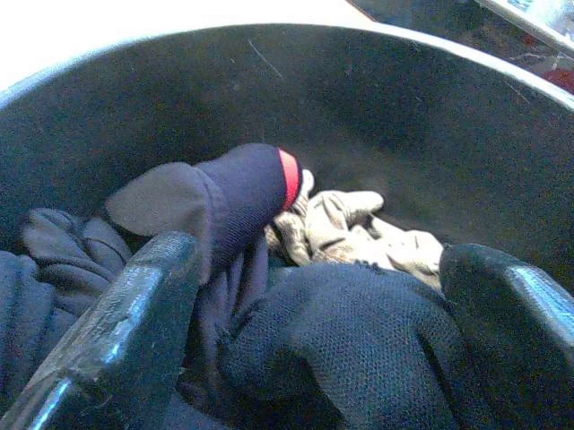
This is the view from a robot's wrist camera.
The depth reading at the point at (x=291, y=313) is 10 cm.
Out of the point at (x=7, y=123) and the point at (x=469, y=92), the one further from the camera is the point at (x=469, y=92).
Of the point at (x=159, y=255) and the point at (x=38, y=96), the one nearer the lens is the point at (x=159, y=255).
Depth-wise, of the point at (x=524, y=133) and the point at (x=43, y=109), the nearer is the point at (x=43, y=109).
